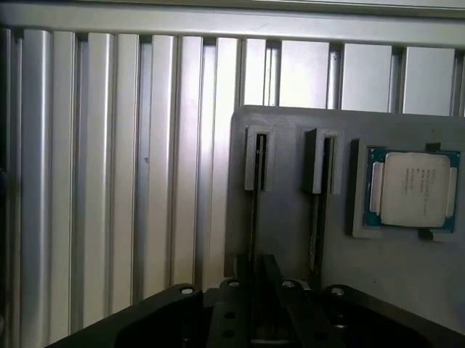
Would sliding the processor chip at pixel column 413, row 189 leftward in the image start closing the horizontal gap to the ram?
[A] yes
[B] no
A
Asked to hand over the right-hand one of the two as seen in the picture, which would you give, the ram or the processor chip at pixel column 413, row 189?
[A] the ram
[B] the processor chip
B
